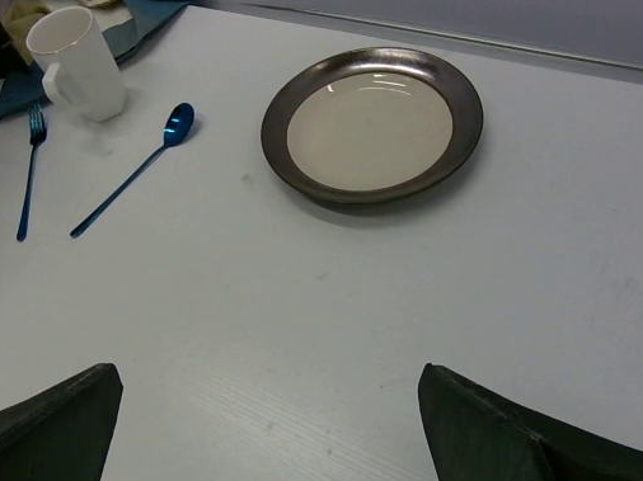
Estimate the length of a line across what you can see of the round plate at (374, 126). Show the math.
Physical span ≈ 22.3 cm
Opposite edges: (264, 154), (478, 96)
Span in pixels = √((478 - 264)² + (154 - 96)²) = 222 px
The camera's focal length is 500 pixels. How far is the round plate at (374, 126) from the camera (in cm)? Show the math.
Distance from the camera = focal length · physical span / span in pixels = 500 · 22.3 / 222 = 50.2 cm
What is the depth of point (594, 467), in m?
0.07
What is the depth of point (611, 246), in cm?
42.3
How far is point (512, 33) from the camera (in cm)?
56.7
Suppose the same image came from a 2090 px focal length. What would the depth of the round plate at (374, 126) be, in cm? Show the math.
Distance from the camera = focal length · physical span / span in pixels = 2090 · 22.3 / 222 = 209.9 cm
